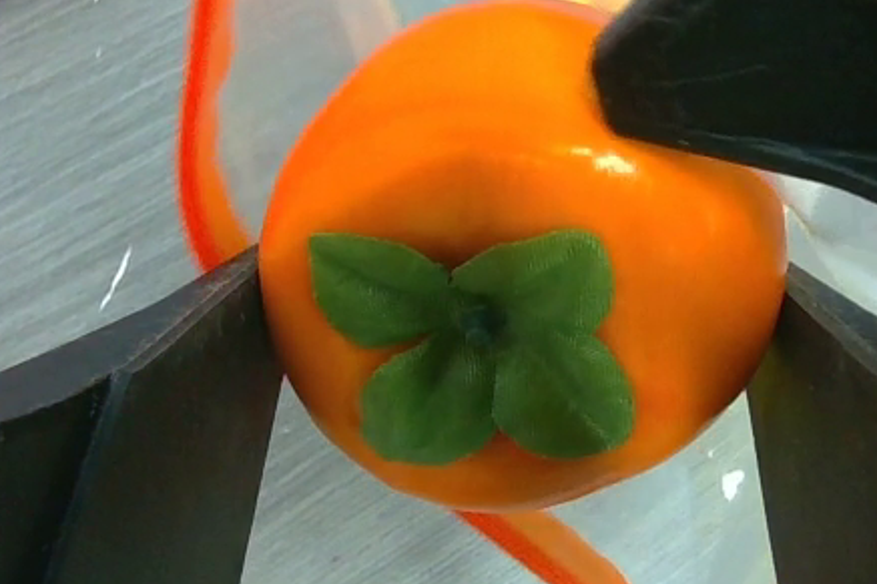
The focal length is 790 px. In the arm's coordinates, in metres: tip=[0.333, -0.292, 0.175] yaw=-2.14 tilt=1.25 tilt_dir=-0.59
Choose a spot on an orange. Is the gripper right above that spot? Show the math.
Orange: pixel (520, 173)
Spot straight below the gripper: (508, 265)
Offset right in the picture ≈ -0.001 m
Offset up in the picture ≈ -0.002 m
Picture right, in the arm's axes = (cos(yaw), sin(yaw)) = (cos(-2.14), sin(-2.14)) = (-0.539, -0.842)
Picture up, in the arm's axes = (-sin(yaw), cos(yaw)) = (0.842, -0.539)
Move = offset right · picture right + offset up · picture up = -0.001 · (-0.539, -0.842) + (-0.002) · (0.842, -0.539) = (-0.001, 0.002) m
Target = tip + move = (0.333, -0.292) + (-0.001, 0.002) = (0.332, -0.290) m
Distance to move = √((-0.001)² + 0.002²) = 0.002 m
Lined up (within 0.02 m)? 0.002 < 0.02, so yes
